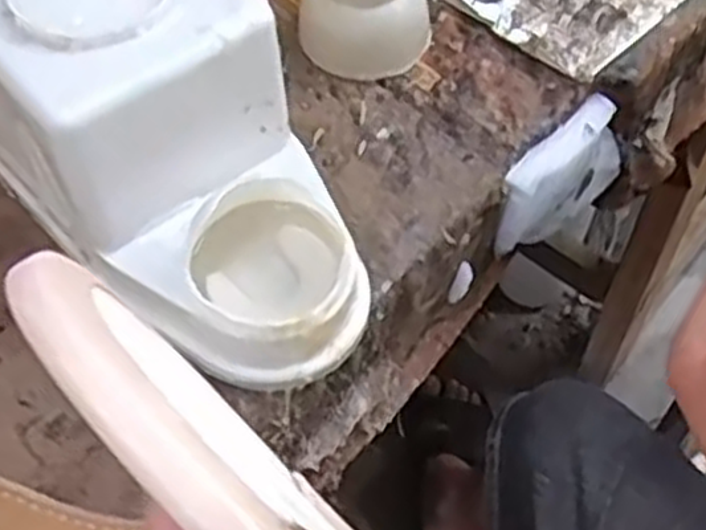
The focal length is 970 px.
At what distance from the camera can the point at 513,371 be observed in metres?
1.19

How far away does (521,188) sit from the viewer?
488 mm

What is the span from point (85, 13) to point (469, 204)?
196 millimetres

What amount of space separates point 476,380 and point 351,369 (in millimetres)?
731

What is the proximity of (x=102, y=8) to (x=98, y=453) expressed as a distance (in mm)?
175

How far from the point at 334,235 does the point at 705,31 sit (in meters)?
0.28

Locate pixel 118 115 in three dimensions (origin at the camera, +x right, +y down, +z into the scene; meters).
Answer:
(-0.086, -0.055, 0.367)

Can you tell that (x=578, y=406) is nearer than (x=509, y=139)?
No

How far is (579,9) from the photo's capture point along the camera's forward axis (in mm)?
530

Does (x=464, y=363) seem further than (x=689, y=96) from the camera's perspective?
Yes

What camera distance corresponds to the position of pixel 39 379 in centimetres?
42.2

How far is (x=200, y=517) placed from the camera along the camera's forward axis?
0.12 metres

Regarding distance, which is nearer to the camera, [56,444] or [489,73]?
[56,444]

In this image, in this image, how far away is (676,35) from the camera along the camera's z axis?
0.53m

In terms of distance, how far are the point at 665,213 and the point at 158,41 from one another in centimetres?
70.4

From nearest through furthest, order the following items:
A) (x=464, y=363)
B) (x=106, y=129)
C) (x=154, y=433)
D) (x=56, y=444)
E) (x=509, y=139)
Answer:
(x=154, y=433)
(x=106, y=129)
(x=56, y=444)
(x=509, y=139)
(x=464, y=363)

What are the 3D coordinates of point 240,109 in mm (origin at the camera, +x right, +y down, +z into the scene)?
(-47, -65, 411)

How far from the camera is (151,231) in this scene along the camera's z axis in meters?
0.42

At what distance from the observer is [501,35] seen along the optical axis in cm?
52.9

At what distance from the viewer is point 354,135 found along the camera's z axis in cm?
49.3

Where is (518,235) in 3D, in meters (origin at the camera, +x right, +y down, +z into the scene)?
(0.090, -0.016, 0.520)

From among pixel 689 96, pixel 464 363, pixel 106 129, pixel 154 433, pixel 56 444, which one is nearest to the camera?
pixel 154 433

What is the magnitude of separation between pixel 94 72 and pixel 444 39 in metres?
0.23
